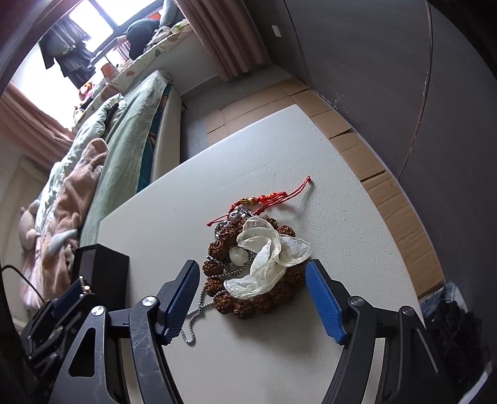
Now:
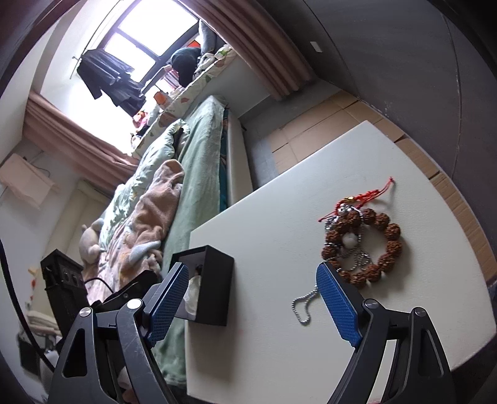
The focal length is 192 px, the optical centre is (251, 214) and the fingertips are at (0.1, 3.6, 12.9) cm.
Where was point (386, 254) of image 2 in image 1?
[283, 278]
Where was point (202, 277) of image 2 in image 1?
[92, 278]
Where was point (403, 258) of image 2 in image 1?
[307, 286]
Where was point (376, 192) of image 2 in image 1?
[283, 196]
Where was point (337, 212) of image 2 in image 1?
[229, 216]
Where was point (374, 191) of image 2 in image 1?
[281, 194]
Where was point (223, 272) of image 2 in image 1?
[117, 273]
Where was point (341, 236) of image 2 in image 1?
[228, 250]
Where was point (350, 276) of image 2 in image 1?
[233, 303]
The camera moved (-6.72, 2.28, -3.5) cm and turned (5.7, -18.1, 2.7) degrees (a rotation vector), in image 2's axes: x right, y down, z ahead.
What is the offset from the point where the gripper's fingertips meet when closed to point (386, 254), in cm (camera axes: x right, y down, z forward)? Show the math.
In image 1: (283, 278)
Lens distortion: too large to triangulate
Depth ≈ 15.1 cm
Right of the camera ≈ 13.3 cm
Down from the camera ≈ 3.9 cm
Offset = (right, down, depth) - fingertips = (13.3, 3.9, 15.1) - (0.1, 3.6, 12.9) = (13.2, 0.3, 2.2) cm
Between the fingers? no
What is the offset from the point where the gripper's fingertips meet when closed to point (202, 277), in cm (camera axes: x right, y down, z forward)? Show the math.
In image 1: (92, 278)
Lens distortion: too large to triangulate
Depth ≈ 24.5 cm
Right of the camera ≈ -6.7 cm
Down from the camera ≈ 8.6 cm
Offset = (right, down, depth) - fingertips = (-6.7, 8.6, 24.5) - (0.1, 3.6, 12.9) = (-6.8, 5.0, 11.6) cm
Between the fingers? no
